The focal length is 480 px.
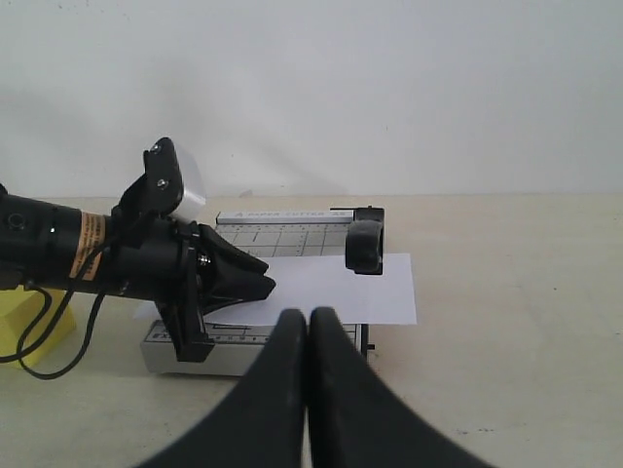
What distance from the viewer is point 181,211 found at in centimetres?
31.9

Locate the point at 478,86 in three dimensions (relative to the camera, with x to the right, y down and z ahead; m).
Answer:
(0.214, -0.162, 0.614)

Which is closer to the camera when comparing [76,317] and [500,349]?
[500,349]

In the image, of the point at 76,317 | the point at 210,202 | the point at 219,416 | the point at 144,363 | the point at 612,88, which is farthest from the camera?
the point at 210,202

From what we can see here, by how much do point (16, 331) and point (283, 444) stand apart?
43.5cm

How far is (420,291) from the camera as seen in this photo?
48.9 cm

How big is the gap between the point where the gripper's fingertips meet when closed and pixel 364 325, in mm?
286

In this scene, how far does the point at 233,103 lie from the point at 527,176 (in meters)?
0.42

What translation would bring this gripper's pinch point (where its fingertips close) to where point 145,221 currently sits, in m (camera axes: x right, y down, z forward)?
(-0.109, -0.026, 0.201)

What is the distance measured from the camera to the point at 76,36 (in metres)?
0.66

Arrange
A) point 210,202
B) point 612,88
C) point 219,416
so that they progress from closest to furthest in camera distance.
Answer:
point 219,416, point 612,88, point 210,202

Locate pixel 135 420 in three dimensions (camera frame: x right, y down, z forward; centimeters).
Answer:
(-13.4, 15.9, 37.2)

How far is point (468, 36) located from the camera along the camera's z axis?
588 mm

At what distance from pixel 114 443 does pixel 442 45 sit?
0.54m

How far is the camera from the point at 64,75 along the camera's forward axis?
2.268ft

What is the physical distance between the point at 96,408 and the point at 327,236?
0.27m

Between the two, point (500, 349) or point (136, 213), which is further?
point (500, 349)

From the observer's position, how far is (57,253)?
0.31m

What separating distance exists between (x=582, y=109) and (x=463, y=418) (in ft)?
1.47

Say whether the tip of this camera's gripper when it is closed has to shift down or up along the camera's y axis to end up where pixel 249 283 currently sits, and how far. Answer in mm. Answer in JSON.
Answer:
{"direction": "down", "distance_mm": 26}

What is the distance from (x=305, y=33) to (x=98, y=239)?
1.332 ft

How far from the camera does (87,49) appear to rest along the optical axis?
0.67m

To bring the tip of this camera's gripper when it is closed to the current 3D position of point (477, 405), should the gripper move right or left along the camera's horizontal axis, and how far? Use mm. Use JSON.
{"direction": "right", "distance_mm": 124}

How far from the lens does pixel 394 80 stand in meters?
0.62

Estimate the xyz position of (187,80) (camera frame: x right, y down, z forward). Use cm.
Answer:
(-17.0, -18.4, 66.7)

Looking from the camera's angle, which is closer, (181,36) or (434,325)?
(434,325)

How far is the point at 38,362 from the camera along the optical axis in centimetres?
43.9
